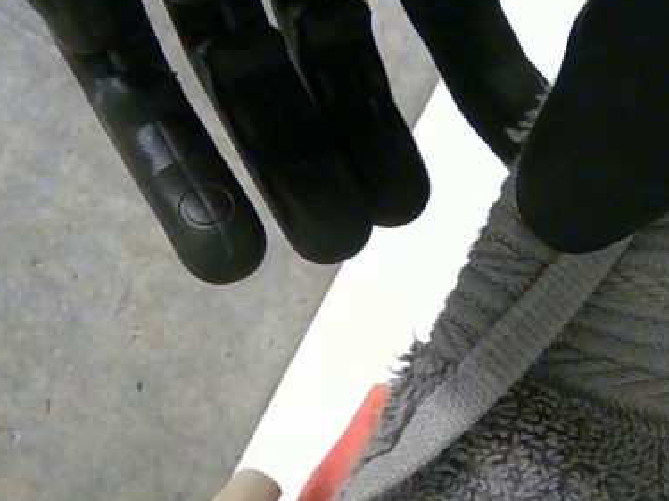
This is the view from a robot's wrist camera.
<question>The spot at (371, 287) is how far from the camera? (in mm) Answer in a sentence.</question>
<answer>The camera sees the spot at (371, 287) at a depth of 514 millimeters.</answer>
<question>The spot at (165, 355) is how far from the camera? (in mm) Answer in a sentence.</question>
<answer>The camera sees the spot at (165, 355) at a depth of 572 millimeters.</answer>
<question>The spot at (395, 57) is how far from the camera? (in mm) Answer in a sentence.</question>
<answer>The camera sees the spot at (395, 57) at a depth of 640 millimeters.</answer>
<question>The spot at (45, 163) is how far from the camera? (in mm) Answer in a sentence.</question>
<answer>The camera sees the spot at (45, 163) at a depth of 549 millimeters.</answer>
<question>The spot at (91, 252) is how far from the camera? (in mm) Answer in a sentence.</question>
<answer>The camera sees the spot at (91, 252) at a depth of 557 millimeters.</answer>
<question>The spot at (72, 193) is how far from the camera? (in mm) Answer in a sentence.</question>
<answer>The camera sees the spot at (72, 193) at a depth of 554 millimeters.</answer>
